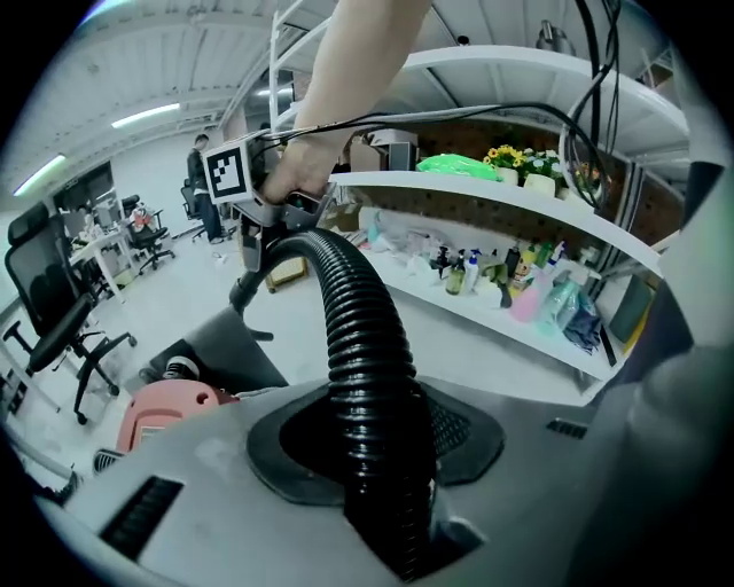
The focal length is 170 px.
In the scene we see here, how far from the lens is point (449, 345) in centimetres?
68.4

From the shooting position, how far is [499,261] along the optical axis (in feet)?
2.27

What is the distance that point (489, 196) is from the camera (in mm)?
402

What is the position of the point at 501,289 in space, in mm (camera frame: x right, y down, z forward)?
(521, -13, 607)

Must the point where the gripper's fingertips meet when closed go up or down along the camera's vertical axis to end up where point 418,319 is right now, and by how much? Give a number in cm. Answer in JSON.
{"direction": "down", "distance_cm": 7.5}

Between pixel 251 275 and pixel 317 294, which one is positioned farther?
pixel 317 294

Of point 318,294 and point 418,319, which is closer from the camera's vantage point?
point 418,319

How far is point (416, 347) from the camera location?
681 mm

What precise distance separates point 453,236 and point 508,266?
44.0 cm

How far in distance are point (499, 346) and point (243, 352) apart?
35.41 inches

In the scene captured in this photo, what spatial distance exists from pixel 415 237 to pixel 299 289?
0.77 m

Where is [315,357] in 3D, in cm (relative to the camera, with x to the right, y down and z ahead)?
(-22.2, 25.4, 64.4)

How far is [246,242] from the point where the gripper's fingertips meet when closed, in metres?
0.24

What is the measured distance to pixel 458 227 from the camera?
1.04 metres

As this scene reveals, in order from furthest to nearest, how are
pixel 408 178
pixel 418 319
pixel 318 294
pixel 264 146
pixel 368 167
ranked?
pixel 318 294
pixel 418 319
pixel 368 167
pixel 408 178
pixel 264 146

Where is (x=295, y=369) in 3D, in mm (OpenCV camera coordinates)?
(-290, 291, 593)

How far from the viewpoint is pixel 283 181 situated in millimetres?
168

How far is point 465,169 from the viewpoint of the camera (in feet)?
1.44

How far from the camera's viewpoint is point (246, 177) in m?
0.14

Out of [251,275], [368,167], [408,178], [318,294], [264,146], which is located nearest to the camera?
[264,146]

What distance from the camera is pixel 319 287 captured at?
1027 millimetres

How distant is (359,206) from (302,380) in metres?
1.13

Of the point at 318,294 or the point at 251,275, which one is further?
the point at 318,294

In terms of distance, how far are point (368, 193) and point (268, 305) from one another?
1.17m

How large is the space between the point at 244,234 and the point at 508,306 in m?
0.81

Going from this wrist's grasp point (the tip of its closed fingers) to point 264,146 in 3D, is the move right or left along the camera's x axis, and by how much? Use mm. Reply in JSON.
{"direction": "left", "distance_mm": 140}

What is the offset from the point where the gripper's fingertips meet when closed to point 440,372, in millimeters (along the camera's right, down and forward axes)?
(247, 242, 480)
